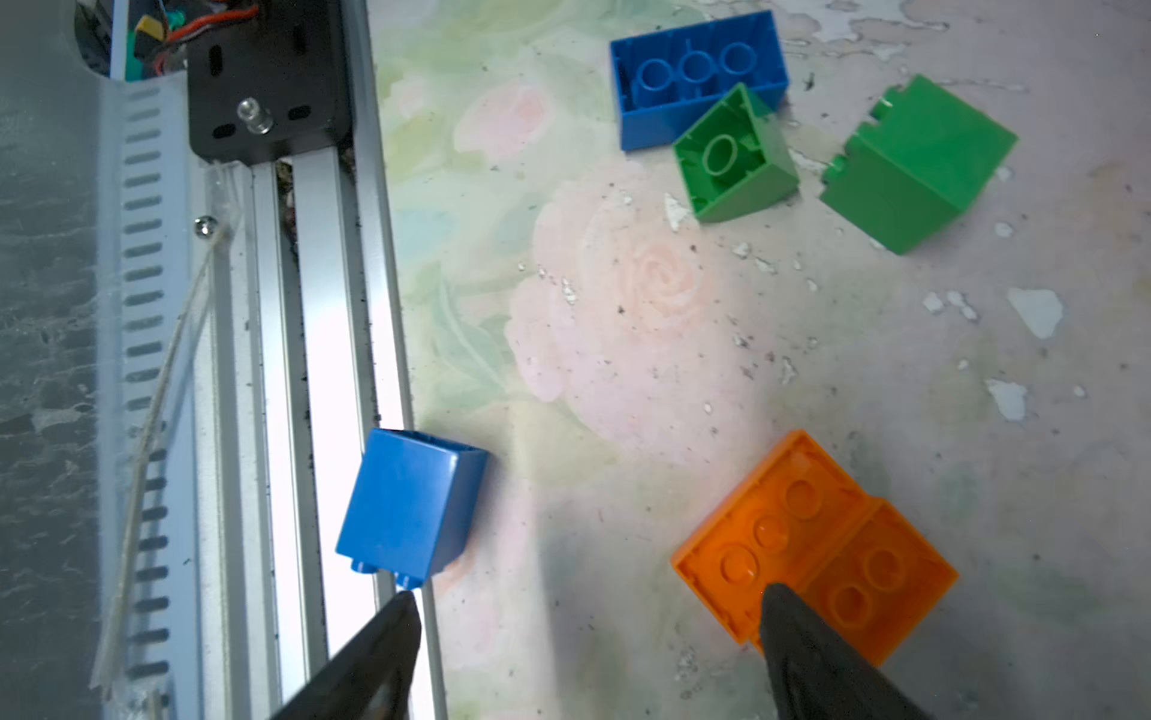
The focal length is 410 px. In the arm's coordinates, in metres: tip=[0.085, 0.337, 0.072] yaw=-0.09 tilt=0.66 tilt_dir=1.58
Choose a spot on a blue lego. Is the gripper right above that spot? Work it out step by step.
Blue lego: pixel (421, 473)
Spot straight below the gripper: (592, 550)
Offset right in the picture ≈ -0.053 m
Offset up in the picture ≈ 0.027 m
Picture right, in the arm's axes = (cos(yaw), sin(yaw)) = (cos(-0.09), sin(-0.09)) = (0.996, -0.090)
Picture up, in the arm's axes = (-sin(yaw), cos(yaw)) = (0.090, 0.996)
Move = offset right × picture right + offset up × picture up = -0.053 × (0.996, -0.090) + 0.027 × (0.090, 0.996) = (-0.050, 0.032) m
New position = tip + move = (0.085, 0.337) + (-0.050, 0.032) = (0.035, 0.369) m
Distance to move = √((-0.050)² + 0.032²) = 0.059 m
Lined up (within 0.02 m)? 0.059 ≥ 0.02, so no
